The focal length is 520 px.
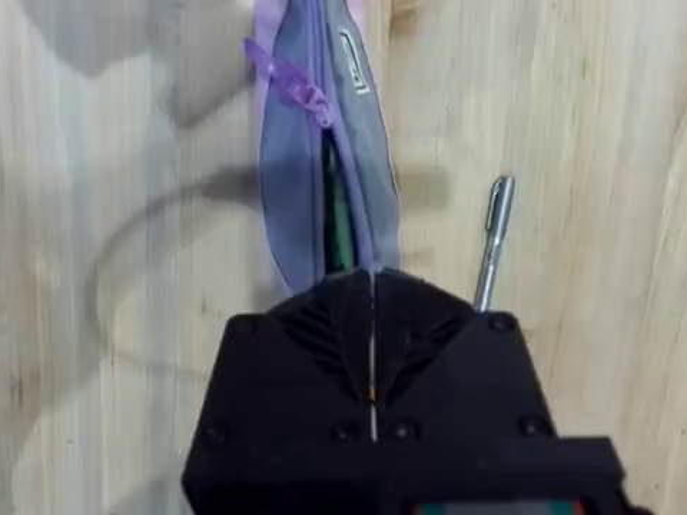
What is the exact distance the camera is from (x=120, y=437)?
395 mm

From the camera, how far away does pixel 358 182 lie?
0.278 meters

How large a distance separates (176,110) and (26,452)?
0.269 m

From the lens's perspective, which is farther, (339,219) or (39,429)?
(39,429)

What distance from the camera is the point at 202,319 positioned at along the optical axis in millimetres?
383

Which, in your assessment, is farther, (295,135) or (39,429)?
(39,429)

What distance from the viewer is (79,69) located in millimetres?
344

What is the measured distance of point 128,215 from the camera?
0.364m

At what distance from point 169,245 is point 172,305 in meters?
0.043

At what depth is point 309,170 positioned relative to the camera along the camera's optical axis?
0.939 feet

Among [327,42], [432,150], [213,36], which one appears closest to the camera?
[327,42]

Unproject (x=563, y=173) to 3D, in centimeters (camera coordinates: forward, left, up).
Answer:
(38.7, -16.6, 6.3)

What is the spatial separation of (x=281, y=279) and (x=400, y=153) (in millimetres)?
125

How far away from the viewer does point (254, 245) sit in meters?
0.377

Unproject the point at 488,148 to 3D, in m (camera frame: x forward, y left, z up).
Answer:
(0.378, -0.107, 0.080)

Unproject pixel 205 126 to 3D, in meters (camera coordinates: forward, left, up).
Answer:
(0.358, 0.093, 0.089)

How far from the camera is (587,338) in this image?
1.364 ft

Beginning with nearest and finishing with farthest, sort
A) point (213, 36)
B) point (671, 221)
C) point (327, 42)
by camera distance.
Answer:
point (327, 42) < point (213, 36) < point (671, 221)

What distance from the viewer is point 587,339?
41.6cm

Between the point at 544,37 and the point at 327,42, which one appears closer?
the point at 327,42

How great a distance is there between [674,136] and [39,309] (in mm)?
483

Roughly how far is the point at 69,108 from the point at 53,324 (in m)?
0.148

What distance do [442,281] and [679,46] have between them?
249mm
